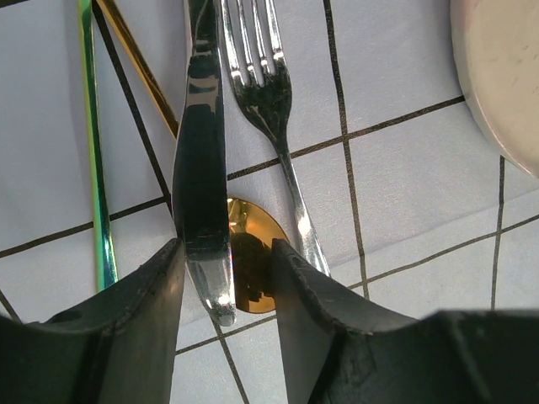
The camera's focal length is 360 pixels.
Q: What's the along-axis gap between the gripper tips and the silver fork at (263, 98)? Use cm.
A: Roughly 4.3 centimetres ahead of the tips.
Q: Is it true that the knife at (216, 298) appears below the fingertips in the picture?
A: Yep.
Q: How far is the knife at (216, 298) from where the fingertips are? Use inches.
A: The knife at (216, 298) is 0.9 inches away.
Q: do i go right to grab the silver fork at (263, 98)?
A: Yep
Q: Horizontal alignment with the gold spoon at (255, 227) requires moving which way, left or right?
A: The answer is right.
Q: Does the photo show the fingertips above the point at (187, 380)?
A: Yep.
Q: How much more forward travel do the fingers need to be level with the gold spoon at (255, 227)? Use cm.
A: Estimated 1.2 centimetres.
